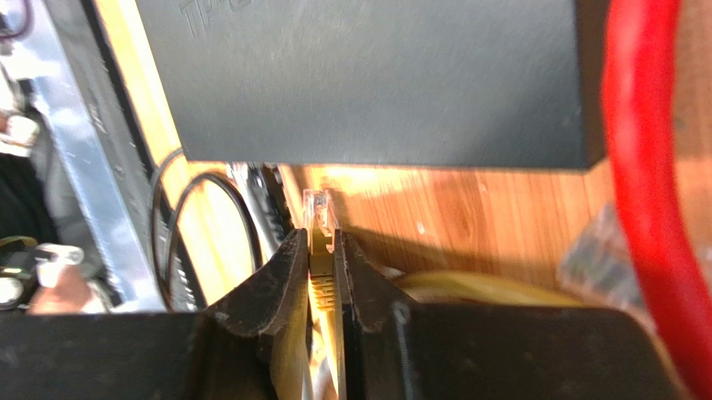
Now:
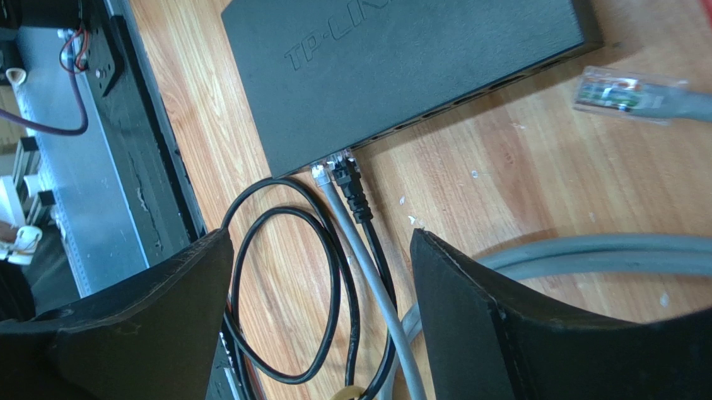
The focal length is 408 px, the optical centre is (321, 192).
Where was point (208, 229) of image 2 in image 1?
[157, 169]
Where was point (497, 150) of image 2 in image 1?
[451, 211]
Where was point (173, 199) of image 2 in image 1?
[126, 128]
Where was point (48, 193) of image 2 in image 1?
[25, 81]
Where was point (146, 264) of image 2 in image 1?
[114, 185]
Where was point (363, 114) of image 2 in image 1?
[269, 131]
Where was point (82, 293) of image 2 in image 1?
[75, 186]
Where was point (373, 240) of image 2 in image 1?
hidden
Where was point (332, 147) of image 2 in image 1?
[239, 158]
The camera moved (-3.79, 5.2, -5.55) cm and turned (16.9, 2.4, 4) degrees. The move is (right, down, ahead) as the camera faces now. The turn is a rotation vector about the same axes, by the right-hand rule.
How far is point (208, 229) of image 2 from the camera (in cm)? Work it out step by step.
Same point in image 1: (157, 169)
Lens distortion: small
With the camera's turn undone = (157, 169) rotated by (-16.9, -2.4, -4) degrees = (134, 305)
Shift in y = 305 - 229 = 76 px
Pixels from centre = 305 - 192 = 113 px
Depth = (focal length * move down - pixels from centre * move ahead) / shift = (408 * 5.2 - 113 * (-5.55)) / 76 = (2121.6 - (-627.15)) / 76 = 2748.75 / 76 = 36.2 cm
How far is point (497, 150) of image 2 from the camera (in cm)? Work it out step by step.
Same point in image 1: (451, 211)
Lens distortion: small
With the camera's turn undone = (451, 211) rotated by (-16.9, -2.4, -4) degrees = (444, 327)
Shift in y = 327 - 150 = 177 px
Pixels from centre = 327 - 192 = 135 px
Depth = (focal length * move down - pixels from centre * move ahead) / shift = (408 * 5.2 - 135 * (-5.55)) / 177 = (2121.6 - (-749.25)) / 177 = 2870.85 / 177 = 16.2 cm
